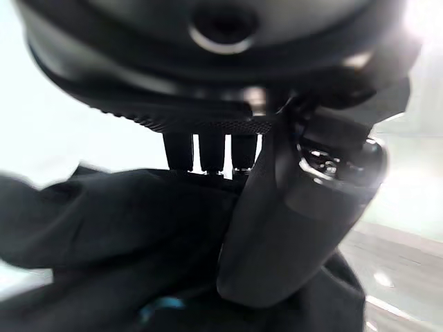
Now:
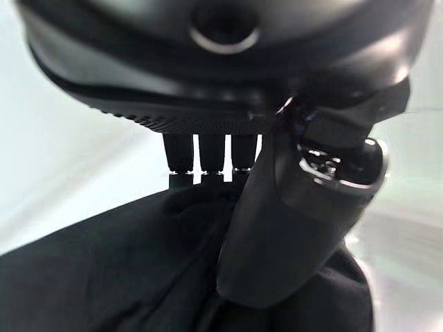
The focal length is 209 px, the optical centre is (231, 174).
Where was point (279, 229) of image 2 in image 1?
on the gripper
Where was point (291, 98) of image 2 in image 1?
on the gripper
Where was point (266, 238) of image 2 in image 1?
on the gripper
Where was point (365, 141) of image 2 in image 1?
on the gripper
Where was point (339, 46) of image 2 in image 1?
on the gripper
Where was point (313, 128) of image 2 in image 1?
on the gripper
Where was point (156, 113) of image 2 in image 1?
on the gripper
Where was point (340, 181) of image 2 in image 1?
on the gripper
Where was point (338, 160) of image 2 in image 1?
on the gripper
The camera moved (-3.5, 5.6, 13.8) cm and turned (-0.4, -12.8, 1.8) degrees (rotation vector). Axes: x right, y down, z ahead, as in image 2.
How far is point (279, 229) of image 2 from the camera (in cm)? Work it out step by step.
Match in image 1: it moves with the camera, so can't triangulate
Depth by eye ≈ 6.8 cm
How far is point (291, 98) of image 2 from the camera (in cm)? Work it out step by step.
Match in image 1: it moves with the camera, so can't triangulate
Depth by eye ≈ 6.0 cm
